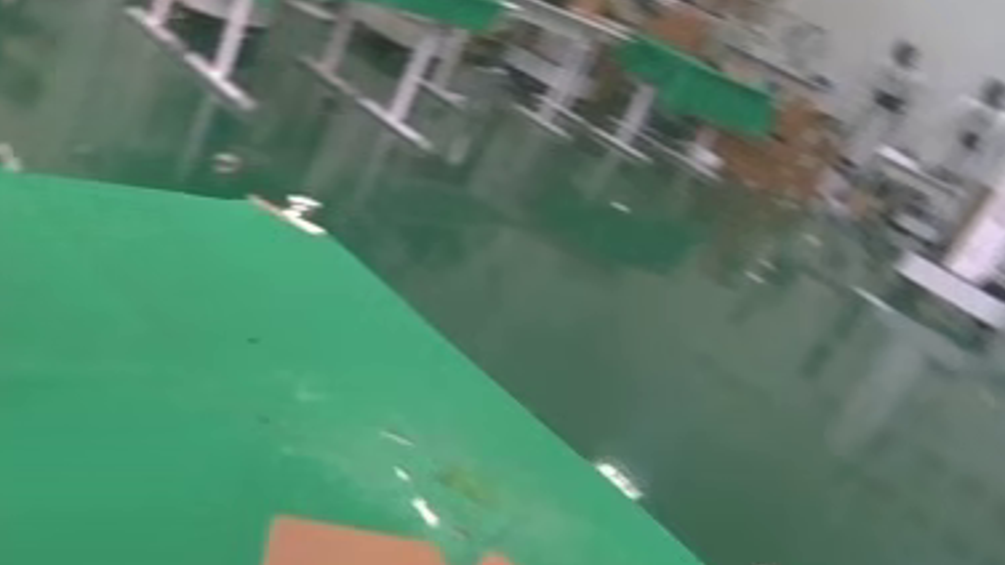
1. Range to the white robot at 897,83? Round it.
496 cm
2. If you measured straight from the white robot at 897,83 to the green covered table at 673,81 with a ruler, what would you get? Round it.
105 cm
